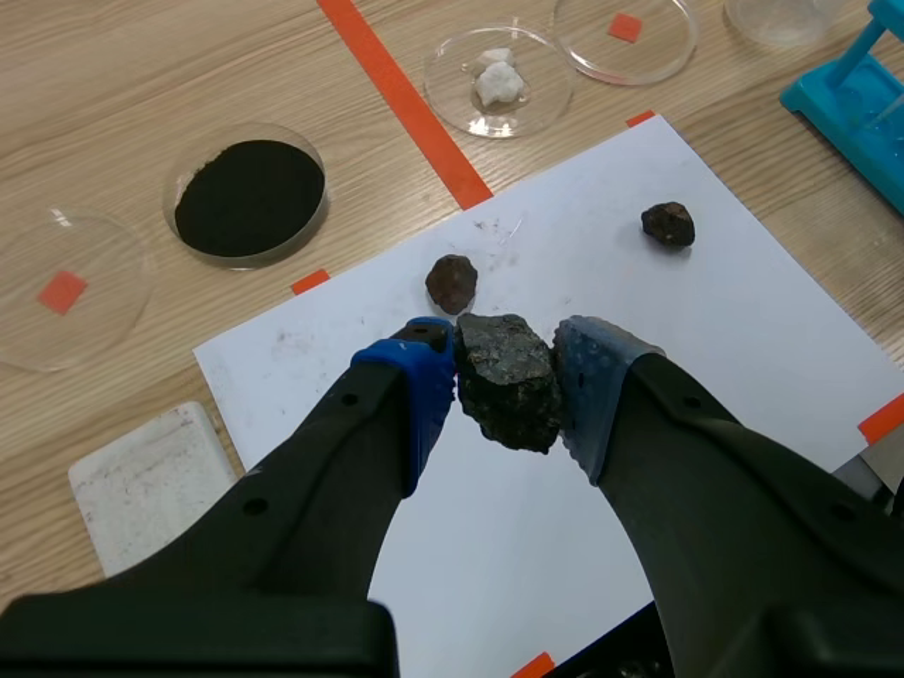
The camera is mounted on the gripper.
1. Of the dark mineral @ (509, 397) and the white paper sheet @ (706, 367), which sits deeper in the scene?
The white paper sheet
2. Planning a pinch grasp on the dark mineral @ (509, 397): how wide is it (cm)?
2.4 cm
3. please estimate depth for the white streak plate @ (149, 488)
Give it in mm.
236 mm
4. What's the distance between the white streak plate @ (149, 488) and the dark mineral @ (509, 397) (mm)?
185 mm
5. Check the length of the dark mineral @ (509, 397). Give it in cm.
3.4 cm
